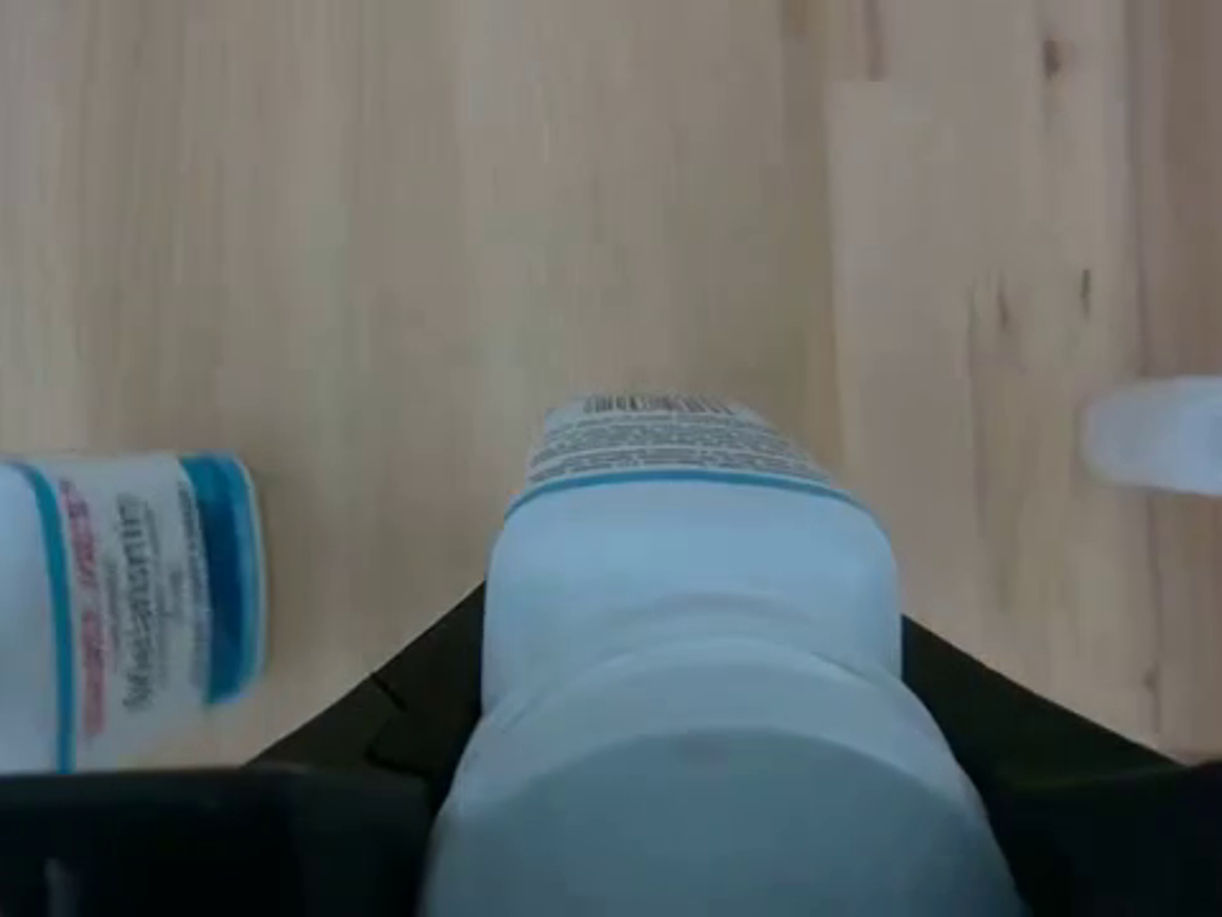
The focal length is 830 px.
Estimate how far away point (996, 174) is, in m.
0.277
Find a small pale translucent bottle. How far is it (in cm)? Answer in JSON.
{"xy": [1195, 434], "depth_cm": 21.6}
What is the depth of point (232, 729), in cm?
17.0
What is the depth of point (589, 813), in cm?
5.6
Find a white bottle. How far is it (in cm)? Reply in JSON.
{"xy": [8, 607], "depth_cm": 10.2}
